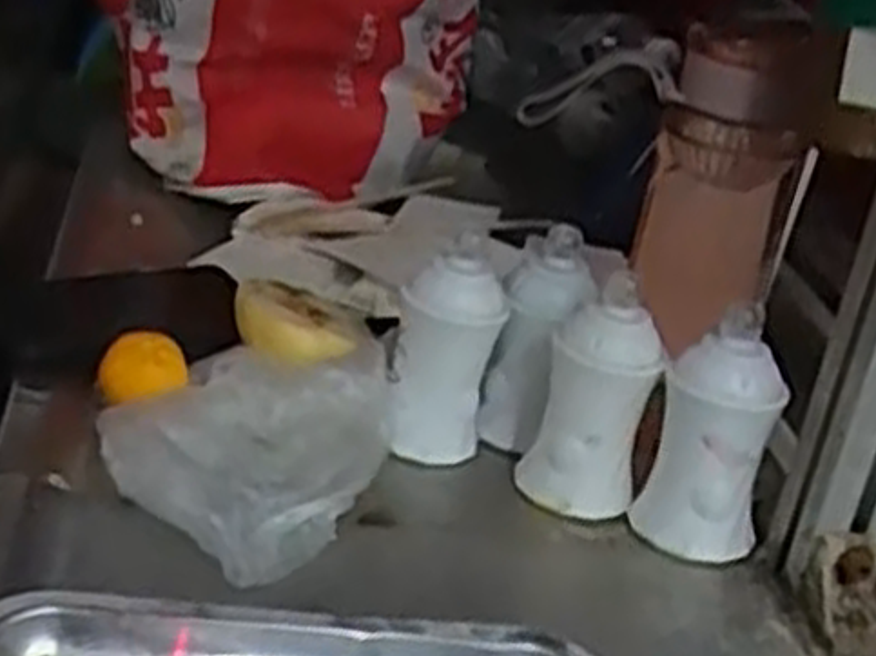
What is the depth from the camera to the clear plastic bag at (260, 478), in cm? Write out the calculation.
Edge pixels: (100, 455), (387, 455)
Physical span across the view ≈ 13.6 cm
Span in the image = 387 - 100 = 287 px
Focal length ≈ 1380 px
Distance from the camera = focal length * physical span / span in the image = 1380 * 13.6 / 287 = 65.4 cm
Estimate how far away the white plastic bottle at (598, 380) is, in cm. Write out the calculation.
Edge pixels: (629, 272), (557, 515)
Physical span across the view ≈ 12.6 cm
Span in the image = sqrt((629 - 557)^2 + (515 - 272)^2) = 253 px
Distance from the camera = focal length * physical span / span in the image = 1380 * 12.6 / 253 = 68.7 cm
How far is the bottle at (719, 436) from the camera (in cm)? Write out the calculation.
Edge pixels: (748, 309), (681, 560)
Physical span across the view ≈ 12.4 cm
Span in the image = sqrt((748 - 681)^2 + (560 - 309)^2) = 260 px
Distance from the camera = focal length * physical span / span in the image = 1380 * 12.4 / 260 = 65.8 cm
